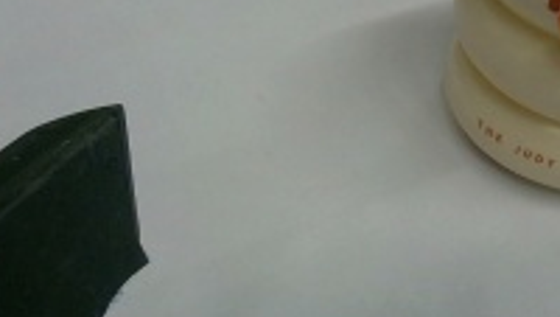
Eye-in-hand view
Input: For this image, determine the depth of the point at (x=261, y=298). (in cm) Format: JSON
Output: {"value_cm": 20.2}
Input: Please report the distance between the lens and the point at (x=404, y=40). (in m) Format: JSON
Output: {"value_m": 0.277}
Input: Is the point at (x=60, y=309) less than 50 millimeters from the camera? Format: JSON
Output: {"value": false}
